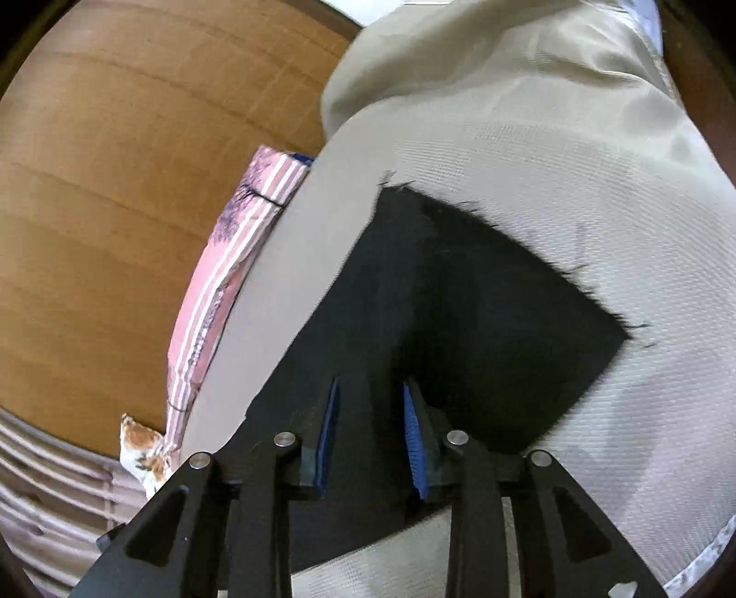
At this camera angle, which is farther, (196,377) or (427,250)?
(196,377)

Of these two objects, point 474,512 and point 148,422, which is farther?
point 148,422

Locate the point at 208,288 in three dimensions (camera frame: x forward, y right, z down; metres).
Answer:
(0.488, -0.305, -0.046)

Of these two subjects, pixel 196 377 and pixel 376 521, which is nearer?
pixel 376 521

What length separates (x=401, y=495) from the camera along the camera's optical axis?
12.6 centimetres

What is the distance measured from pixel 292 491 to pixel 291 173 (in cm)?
47.6

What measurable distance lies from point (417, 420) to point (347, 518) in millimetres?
111

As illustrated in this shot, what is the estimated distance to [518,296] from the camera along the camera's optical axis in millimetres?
120

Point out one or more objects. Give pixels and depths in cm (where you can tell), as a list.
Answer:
- wooden headboard (115,183)
- floral pillow (142,446): 76.6 cm
- frayed leg hems (506,294): 12.6 cm

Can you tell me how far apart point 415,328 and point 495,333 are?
0.047 meters

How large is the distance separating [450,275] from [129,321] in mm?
860

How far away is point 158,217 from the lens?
50.6cm

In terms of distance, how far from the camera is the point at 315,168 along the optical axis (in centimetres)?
42.9

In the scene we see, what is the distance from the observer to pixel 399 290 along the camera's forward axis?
0.568 ft

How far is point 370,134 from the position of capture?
317 mm

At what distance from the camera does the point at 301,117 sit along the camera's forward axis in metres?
0.492

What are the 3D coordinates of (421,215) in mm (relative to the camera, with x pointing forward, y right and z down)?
(184, 39, -66)

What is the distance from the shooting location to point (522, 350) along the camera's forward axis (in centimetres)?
11.1
